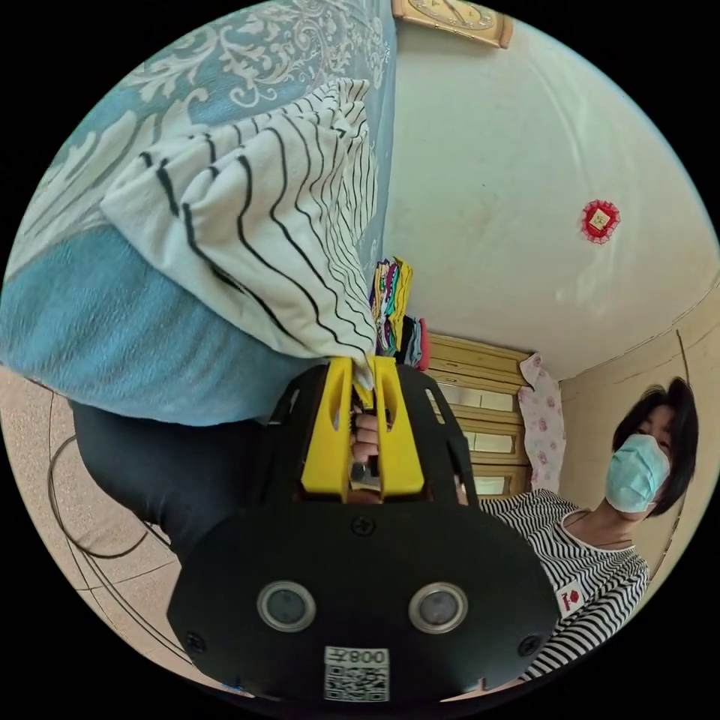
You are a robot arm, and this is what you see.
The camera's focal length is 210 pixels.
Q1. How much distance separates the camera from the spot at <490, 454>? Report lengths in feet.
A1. 6.7 feet.

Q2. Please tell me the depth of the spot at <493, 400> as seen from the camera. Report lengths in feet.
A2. 7.3 feet.

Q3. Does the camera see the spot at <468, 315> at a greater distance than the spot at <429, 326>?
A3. No.

